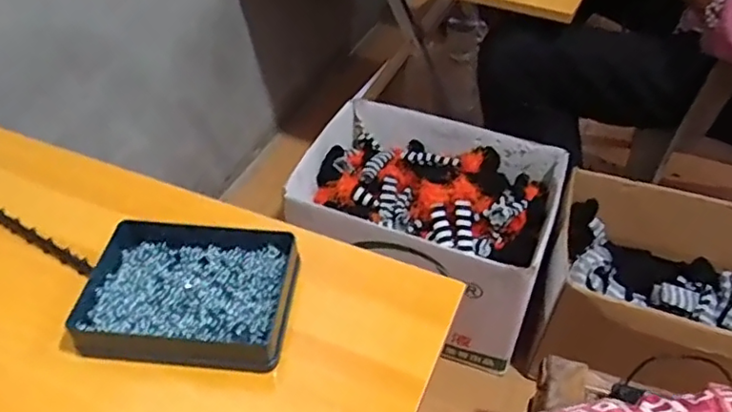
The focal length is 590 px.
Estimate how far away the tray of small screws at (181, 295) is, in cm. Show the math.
Opposite edges: (83, 289), (290, 308)
Physical size ≈ 15.9 cm
Size in pixels = √((290 − 83)² + (308 − 289)²) = 208 px
Depth = focal length × physical size ÷ size in pixels = 590 × 15.9 ÷ 208 = 45.1 cm
